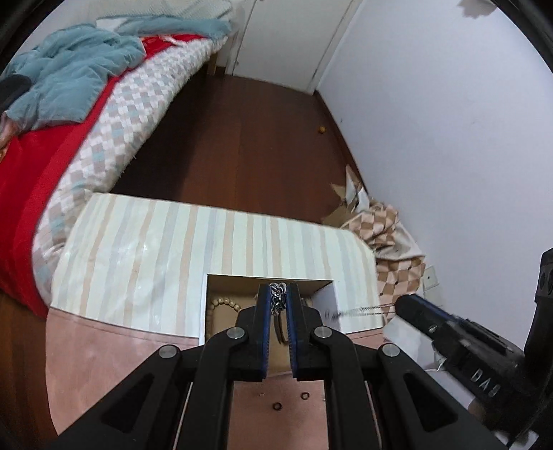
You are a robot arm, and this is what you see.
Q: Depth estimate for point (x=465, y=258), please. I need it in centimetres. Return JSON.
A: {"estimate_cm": 58.7}
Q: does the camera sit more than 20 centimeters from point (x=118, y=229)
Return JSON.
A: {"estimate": true}
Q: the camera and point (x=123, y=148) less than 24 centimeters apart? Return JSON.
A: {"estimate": false}
